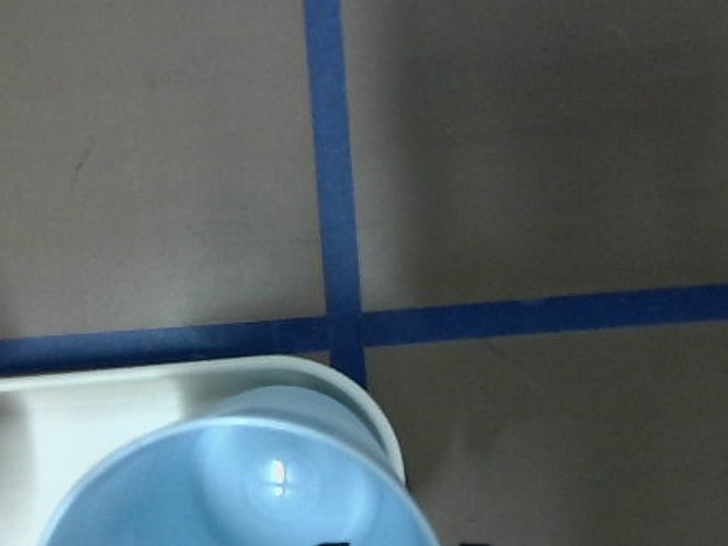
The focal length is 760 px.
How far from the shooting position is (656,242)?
8.34 inches

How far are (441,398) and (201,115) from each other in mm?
102

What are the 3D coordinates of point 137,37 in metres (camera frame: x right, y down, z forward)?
(-0.061, -0.063, 0.208)

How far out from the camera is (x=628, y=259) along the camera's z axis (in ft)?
0.696

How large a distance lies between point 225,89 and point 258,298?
0.188ft

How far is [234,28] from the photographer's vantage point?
208 mm

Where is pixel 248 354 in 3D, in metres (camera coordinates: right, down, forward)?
(-0.032, 0.023, 0.213)

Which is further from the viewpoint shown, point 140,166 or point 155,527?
point 140,166

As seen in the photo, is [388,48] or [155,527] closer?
[155,527]

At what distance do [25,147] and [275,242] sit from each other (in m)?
0.073

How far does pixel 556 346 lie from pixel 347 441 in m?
0.080

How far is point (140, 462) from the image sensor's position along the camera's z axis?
6.55 inches

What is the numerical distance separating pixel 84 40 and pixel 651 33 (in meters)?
0.152

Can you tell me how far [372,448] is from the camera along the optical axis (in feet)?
0.606

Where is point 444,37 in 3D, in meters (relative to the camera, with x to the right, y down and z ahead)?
(0.022, -0.063, 0.208)

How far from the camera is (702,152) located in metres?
0.211

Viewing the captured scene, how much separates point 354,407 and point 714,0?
14.5 centimetres

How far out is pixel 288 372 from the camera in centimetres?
20.4

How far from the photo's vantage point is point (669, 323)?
0.700 feet

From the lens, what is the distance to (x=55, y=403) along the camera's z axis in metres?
0.210
